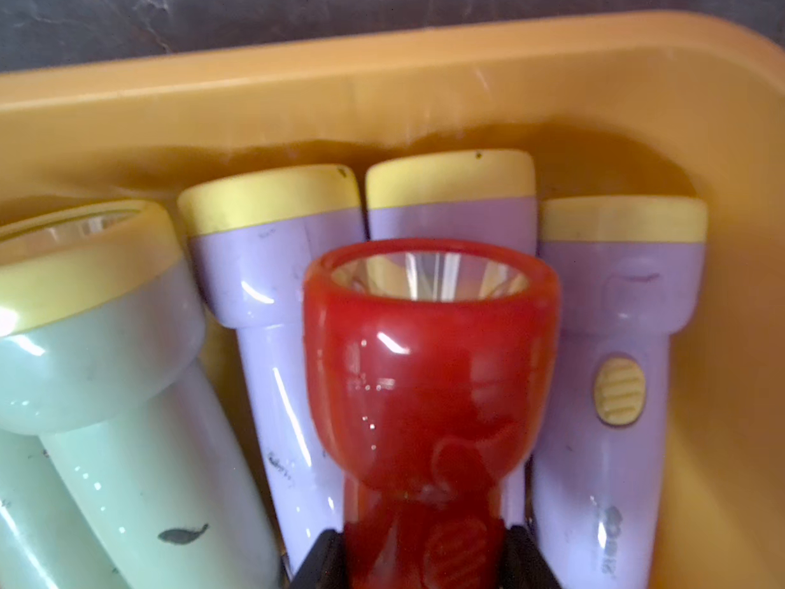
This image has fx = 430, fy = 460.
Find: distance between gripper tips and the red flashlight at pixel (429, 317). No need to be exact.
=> 6 centimeters
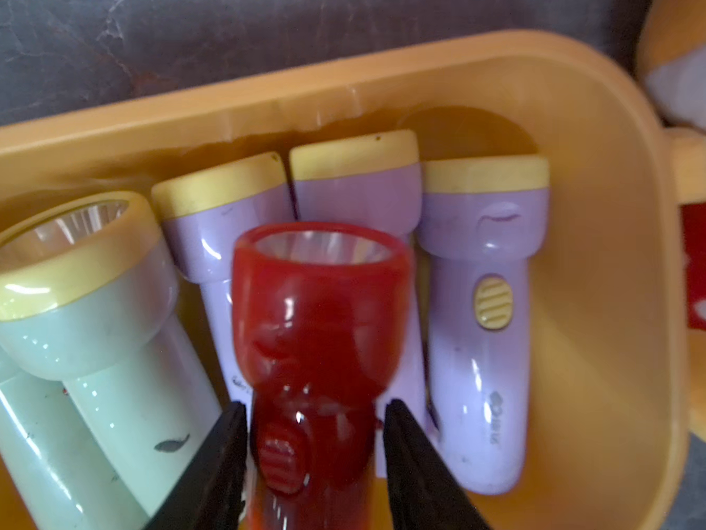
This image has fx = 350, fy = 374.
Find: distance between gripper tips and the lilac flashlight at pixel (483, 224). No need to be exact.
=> 8 centimeters
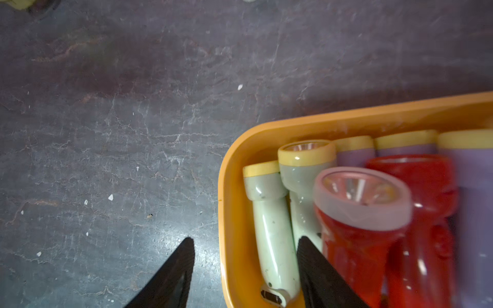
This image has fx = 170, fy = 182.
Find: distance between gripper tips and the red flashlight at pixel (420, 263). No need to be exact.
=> 11 centimeters
